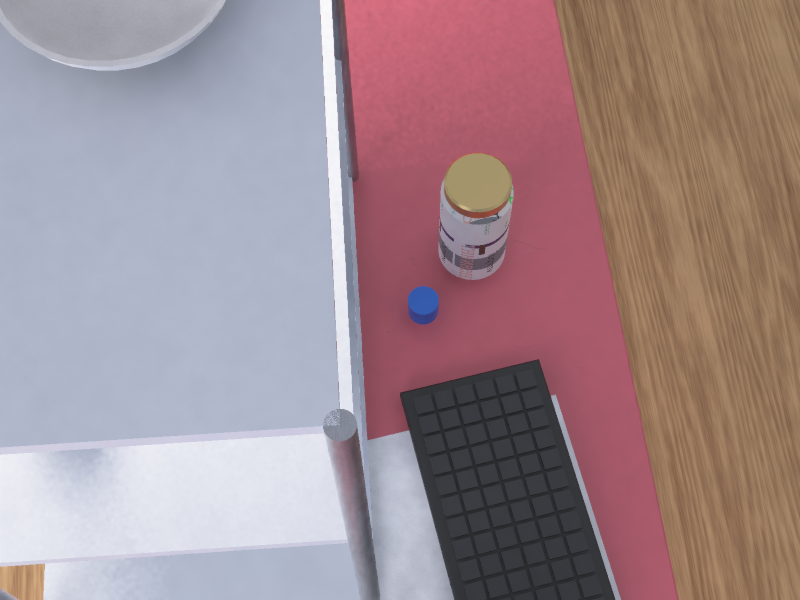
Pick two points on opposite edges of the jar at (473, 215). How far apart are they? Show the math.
Real size ≈ 6.0 cm
Endpoints: (440, 215), (509, 217)
Apparent size = sqrt((509 - 440)^2 + (217 - 215)^2) = 69 px
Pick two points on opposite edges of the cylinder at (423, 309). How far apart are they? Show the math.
Real size ≈ 3.4 cm
Endpoints: (423, 286), (423, 323)
Apparent size = 323 - 286 = 37 px
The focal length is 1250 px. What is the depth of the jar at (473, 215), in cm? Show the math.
Distance from the camera = focal length * real size / apparent size = 1250 * 6.0 / 69 = 108.7 cm
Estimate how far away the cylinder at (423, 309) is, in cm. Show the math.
Distance from the camera = focal length * real size / apparent size = 1250 * 3.4 / 37 = 114.9 cm
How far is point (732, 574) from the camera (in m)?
1.81
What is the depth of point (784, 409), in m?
1.91
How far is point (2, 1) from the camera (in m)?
0.54
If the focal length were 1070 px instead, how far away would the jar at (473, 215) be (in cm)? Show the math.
Distance from the camera = focal length * real size / apparent size = 1070 * 6.0 / 69 = 93.0 cm
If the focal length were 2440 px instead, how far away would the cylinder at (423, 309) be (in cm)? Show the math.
Distance from the camera = focal length * real size / apparent size = 2440 * 3.4 / 37 = 224.2 cm
